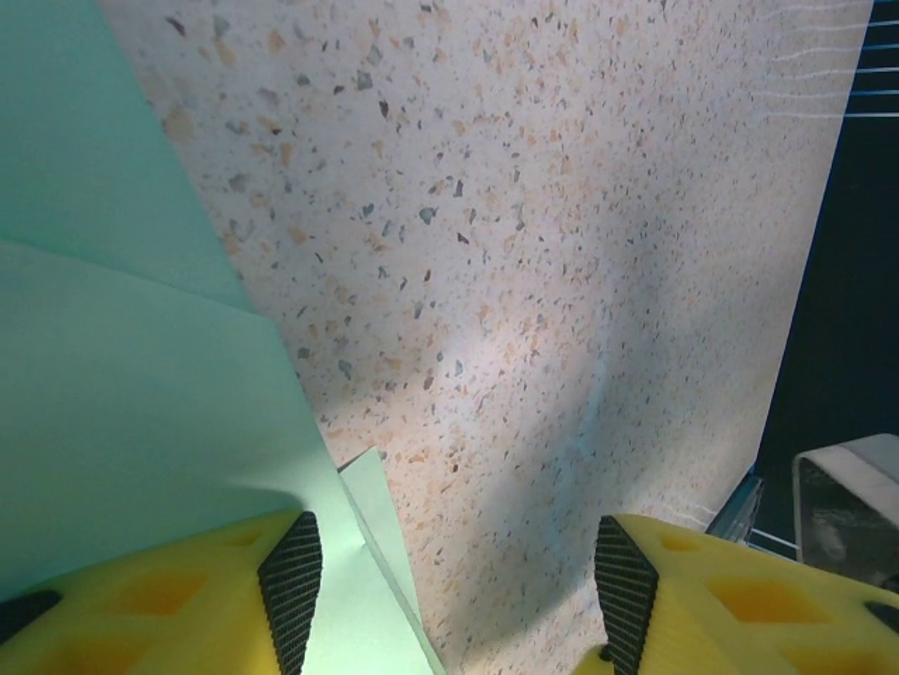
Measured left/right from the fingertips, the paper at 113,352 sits 4 centimeters left.
